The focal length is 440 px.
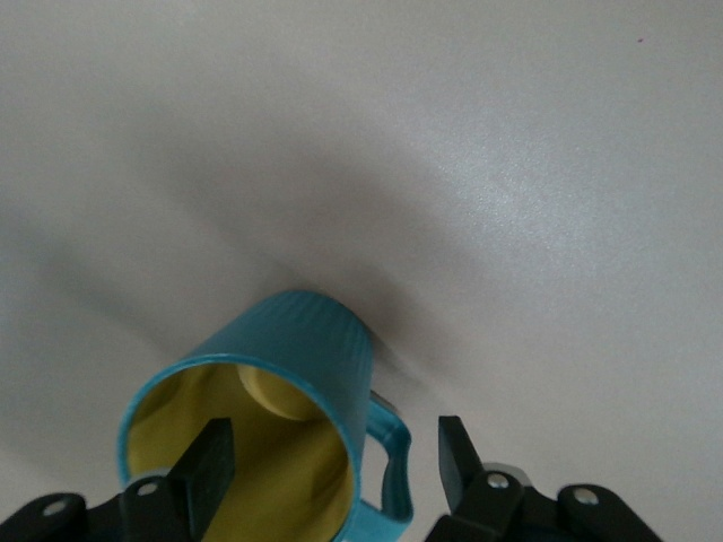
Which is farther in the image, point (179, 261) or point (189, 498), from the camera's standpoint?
point (179, 261)

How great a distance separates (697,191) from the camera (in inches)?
7.68

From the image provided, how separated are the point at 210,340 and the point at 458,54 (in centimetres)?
16.1

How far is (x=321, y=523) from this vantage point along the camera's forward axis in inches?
6.30

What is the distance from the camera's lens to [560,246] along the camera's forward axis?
20.6cm

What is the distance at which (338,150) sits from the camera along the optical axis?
0.207 meters

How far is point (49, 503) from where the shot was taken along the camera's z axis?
101 mm

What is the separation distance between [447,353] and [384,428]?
1.92 inches

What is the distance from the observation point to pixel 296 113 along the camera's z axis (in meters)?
0.205

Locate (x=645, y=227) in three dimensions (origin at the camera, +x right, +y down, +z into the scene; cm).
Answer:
(13.0, -2.1, 20.0)

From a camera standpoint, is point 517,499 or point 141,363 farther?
point 141,363

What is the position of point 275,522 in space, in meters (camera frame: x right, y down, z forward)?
(-0.035, 0.098, 0.170)

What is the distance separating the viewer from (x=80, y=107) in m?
0.215

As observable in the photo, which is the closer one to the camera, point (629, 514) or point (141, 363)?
point (629, 514)

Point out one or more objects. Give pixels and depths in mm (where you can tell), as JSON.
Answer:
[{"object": "loop handle", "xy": [390, 463]}, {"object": "cup", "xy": [305, 339], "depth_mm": 170}]

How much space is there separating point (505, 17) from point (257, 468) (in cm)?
22.6

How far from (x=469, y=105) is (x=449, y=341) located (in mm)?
113

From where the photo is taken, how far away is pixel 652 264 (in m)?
0.203
